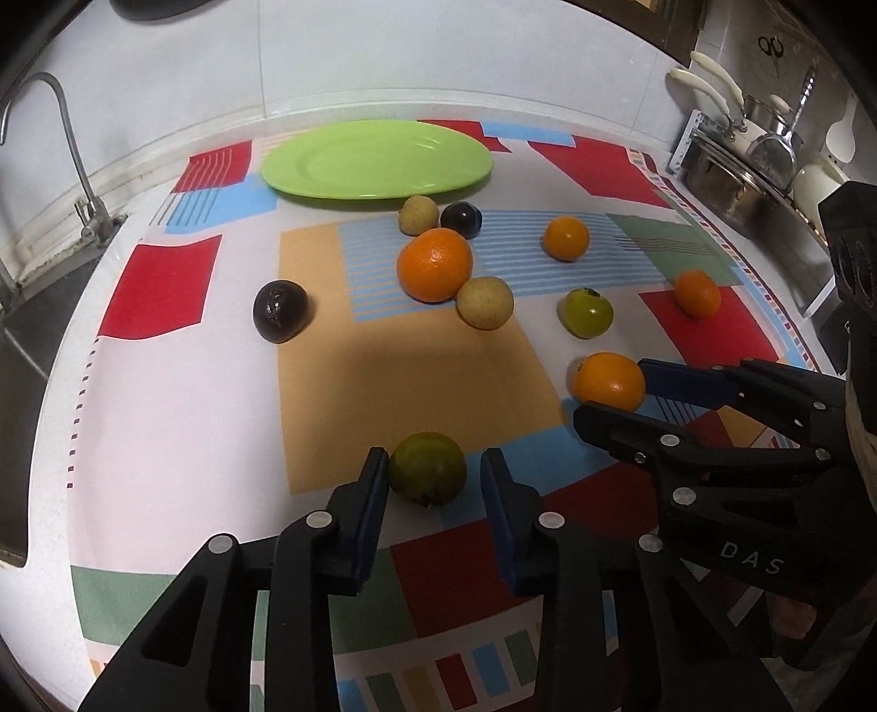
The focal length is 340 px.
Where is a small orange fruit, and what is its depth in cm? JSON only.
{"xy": [433, 265], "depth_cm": 15.4}
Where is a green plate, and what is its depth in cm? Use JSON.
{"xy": [372, 159], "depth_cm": 27.4}
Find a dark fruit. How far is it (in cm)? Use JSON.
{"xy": [281, 302], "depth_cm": 14.1}
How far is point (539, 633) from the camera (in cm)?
9.5
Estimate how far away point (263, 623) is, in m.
0.087
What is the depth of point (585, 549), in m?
0.064
